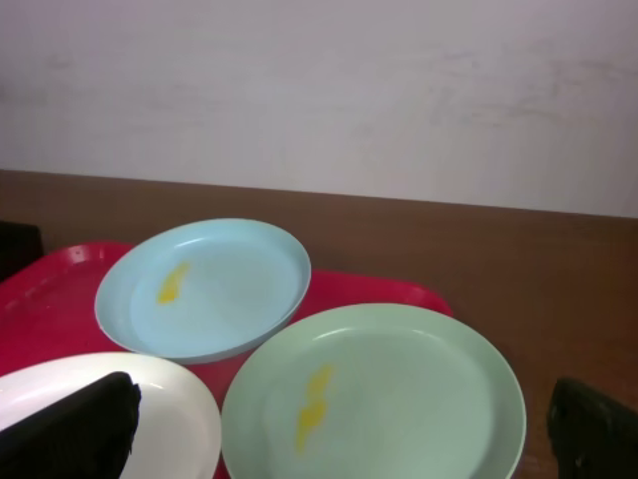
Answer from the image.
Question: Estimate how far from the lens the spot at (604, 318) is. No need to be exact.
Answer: 0.38 metres

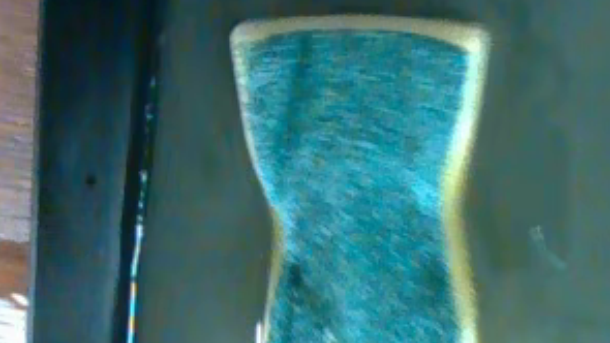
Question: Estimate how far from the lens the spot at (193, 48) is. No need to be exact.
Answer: 0.17 metres

